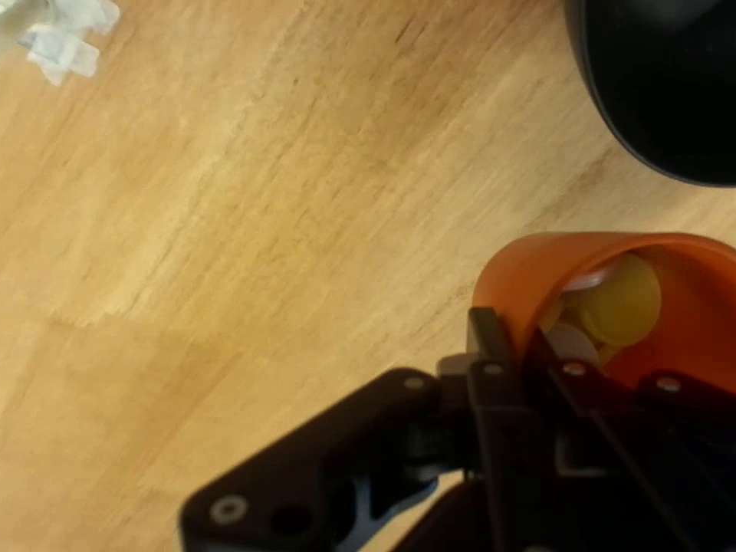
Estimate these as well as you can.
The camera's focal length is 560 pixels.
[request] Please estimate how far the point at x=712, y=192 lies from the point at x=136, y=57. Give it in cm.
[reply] roughly 28.4cm
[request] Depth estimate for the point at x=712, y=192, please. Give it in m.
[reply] Depth: 0.292m.
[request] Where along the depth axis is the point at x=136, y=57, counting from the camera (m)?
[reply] Around 0.222m.
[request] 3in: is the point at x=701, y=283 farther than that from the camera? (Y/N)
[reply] Y
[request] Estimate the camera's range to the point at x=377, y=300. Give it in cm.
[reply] 32.2cm or so.
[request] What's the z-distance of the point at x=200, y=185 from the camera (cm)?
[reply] Roughly 26.1cm.
